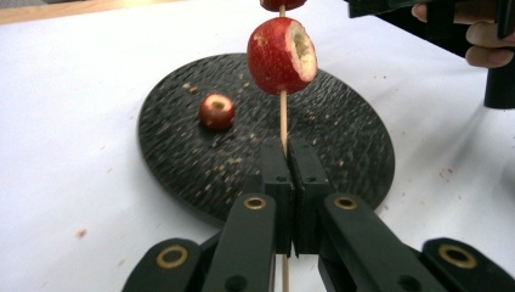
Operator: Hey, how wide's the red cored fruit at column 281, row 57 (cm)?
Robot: Roughly 2.4 cm.
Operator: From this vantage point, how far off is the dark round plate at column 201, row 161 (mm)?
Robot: It's 192 mm away.
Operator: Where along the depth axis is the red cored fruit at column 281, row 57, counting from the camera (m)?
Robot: Maybe 0.088 m.
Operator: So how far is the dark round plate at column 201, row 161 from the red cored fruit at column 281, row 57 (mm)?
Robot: About 122 mm apart.
